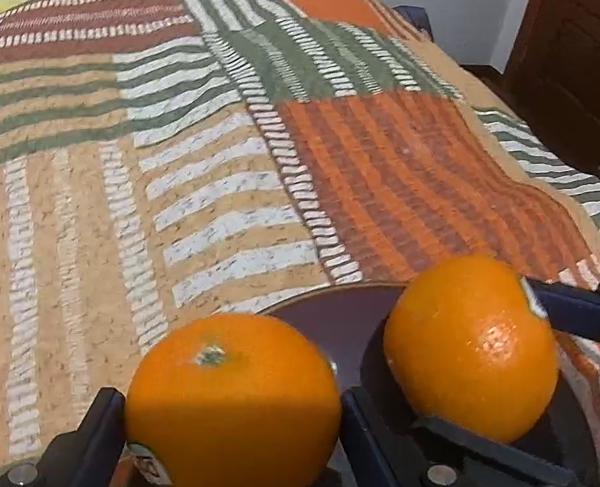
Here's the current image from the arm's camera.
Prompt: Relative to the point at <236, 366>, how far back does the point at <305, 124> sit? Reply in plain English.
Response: Just about 16.5 cm.

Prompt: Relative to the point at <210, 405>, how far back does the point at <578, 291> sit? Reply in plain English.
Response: Just about 4.1 cm.

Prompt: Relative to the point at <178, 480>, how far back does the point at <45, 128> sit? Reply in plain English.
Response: Just about 14.0 cm.

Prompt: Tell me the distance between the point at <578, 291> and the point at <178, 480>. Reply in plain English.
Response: I get 14.9 cm.

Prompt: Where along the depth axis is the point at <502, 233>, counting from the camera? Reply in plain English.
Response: 21.6 cm.

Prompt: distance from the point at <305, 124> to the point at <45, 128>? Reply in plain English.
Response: 17.3 cm or so.

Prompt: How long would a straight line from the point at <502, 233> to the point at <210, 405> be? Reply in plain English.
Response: The distance is about 19.6 cm.

